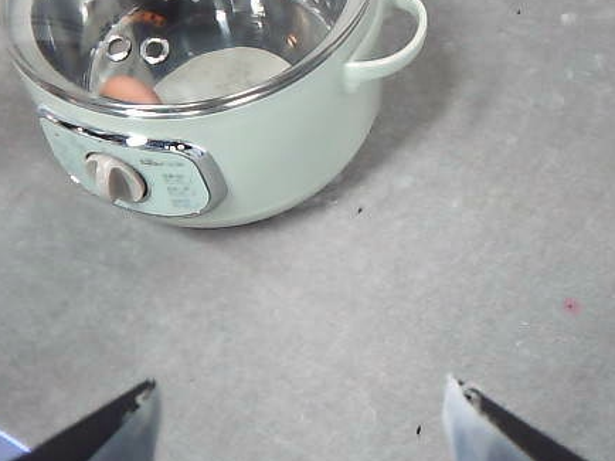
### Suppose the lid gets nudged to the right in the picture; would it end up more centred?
Yes.

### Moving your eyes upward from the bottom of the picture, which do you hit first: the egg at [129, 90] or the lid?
The egg.

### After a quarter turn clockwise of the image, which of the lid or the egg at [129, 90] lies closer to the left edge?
The egg.

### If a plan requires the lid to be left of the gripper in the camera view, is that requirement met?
Yes.

